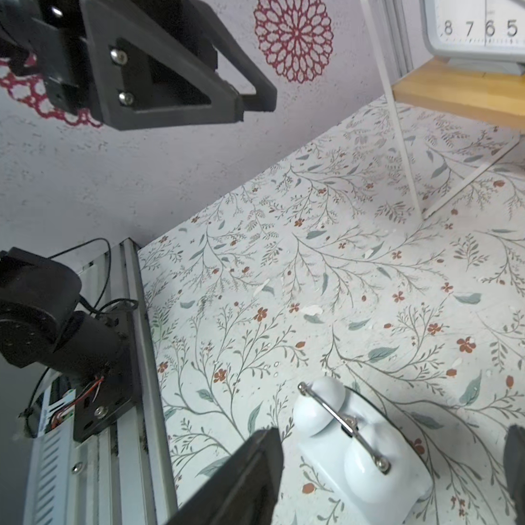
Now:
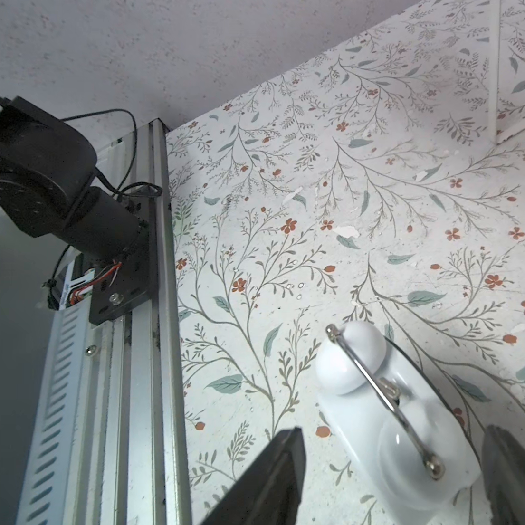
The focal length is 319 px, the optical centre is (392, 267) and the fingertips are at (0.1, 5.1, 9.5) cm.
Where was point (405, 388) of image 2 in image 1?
[360, 417]
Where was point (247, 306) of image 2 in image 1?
[229, 393]
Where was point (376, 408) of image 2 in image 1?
[341, 438]
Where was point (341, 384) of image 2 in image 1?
[312, 426]
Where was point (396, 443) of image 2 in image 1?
[358, 460]
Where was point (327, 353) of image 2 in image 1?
[300, 405]
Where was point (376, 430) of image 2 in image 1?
[343, 455]
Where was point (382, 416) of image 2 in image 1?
[346, 443]
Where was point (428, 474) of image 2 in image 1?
[381, 474]
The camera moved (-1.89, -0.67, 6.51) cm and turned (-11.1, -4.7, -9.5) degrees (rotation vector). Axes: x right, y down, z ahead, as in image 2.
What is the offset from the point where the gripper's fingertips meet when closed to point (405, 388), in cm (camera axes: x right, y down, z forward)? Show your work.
Same point in image 1: (360, 417)
Lens distortion: small, but non-square pixels can throw off triangulation
Depth by eye ≈ 14.2 cm
Right of the camera ≈ 0.6 cm
Down from the camera ≈ 5.0 cm
From the fingertips = (right, down, depth) − fingertips = (0.6, 5.0, 14.2) − (0.1, 5.1, 9.5) = (0.5, -0.1, 4.7) cm
Between the fingers? no
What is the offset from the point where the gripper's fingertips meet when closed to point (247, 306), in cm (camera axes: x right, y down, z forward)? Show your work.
Same point in image 1: (229, 393)
Lens distortion: small
Without the rotation = (229, 393) rotated by (11.1, 4.7, 9.5) degrees = (255, 299)
Parallax in x = 255 − 247 = 8 px, too small to triangulate
Depth by eye ≈ 30.8 cm
Right of the camera ≈ -14.1 cm
Down from the camera ≈ 3.5 cm
From the fingertips = (right, down, depth) − fingertips = (-14.1, 3.5, 30.8) − (0.1, 5.1, 9.5) = (-14.2, -1.6, 21.3) cm
Between the fingers? no
